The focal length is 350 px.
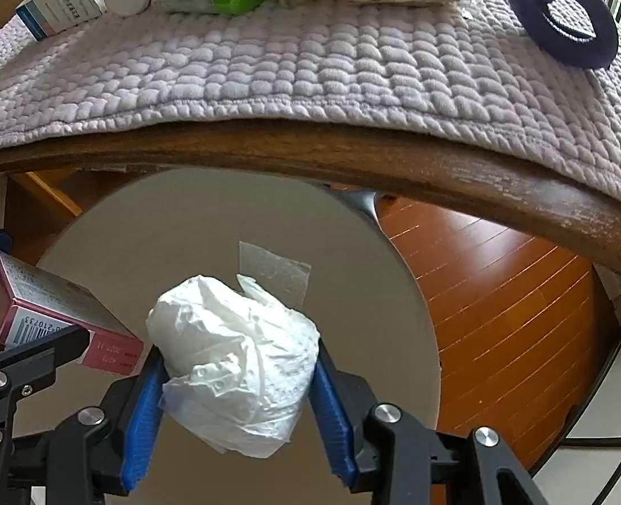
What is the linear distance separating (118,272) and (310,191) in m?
0.14

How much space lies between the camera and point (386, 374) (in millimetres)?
166

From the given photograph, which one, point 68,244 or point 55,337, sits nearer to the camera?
point 55,337

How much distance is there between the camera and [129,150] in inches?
4.76

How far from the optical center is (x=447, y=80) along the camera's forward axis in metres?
0.12

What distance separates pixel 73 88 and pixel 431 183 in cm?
17.6

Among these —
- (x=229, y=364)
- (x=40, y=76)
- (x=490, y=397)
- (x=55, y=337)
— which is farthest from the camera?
(x=490, y=397)

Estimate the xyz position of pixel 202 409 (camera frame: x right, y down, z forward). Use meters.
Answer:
(-0.028, 0.043, 0.085)

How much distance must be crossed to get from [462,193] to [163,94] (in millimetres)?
117

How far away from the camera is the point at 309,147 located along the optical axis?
0.11 meters

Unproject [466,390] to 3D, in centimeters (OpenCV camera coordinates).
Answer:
(45.5, 36.9, 85.6)

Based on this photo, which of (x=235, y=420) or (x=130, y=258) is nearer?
(x=235, y=420)

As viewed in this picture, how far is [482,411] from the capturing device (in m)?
0.83

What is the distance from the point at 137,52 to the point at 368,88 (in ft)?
0.39

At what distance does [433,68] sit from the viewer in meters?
0.12

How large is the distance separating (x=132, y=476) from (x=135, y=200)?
0.617ft

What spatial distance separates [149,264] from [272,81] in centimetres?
14.2

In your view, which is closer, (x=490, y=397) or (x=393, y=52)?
(x=393, y=52)

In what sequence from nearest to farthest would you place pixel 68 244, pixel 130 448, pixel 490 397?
pixel 130 448 → pixel 68 244 → pixel 490 397

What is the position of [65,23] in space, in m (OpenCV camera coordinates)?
(-0.173, -0.181, 0.174)

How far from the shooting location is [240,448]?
89mm

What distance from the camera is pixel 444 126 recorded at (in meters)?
0.11

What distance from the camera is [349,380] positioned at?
0.09 meters
